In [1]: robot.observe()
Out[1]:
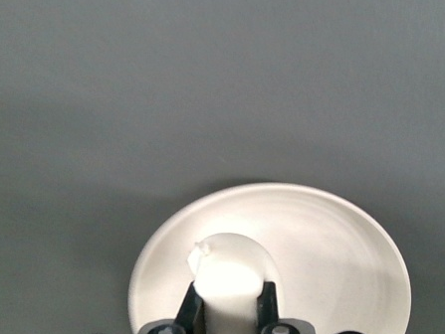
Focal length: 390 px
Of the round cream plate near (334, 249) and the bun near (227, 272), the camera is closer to the bun.
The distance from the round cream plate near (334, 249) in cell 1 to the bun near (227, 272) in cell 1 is 16 centimeters.
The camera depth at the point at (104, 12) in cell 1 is 25 centimeters.
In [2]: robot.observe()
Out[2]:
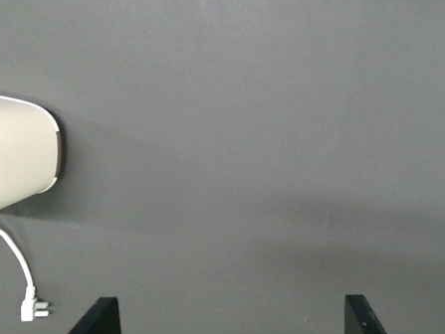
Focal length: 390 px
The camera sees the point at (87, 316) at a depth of 14 centimeters.
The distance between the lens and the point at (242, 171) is 57 centimeters.
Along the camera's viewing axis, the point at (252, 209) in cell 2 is 58 centimeters out.
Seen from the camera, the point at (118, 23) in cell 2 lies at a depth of 55 centimeters.
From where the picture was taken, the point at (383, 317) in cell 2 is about 58 centimeters away.
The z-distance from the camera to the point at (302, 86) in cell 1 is 25 centimeters.
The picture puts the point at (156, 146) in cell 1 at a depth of 27 centimeters.
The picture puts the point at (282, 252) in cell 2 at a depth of 58 centimeters.
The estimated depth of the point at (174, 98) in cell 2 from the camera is 56 centimeters.
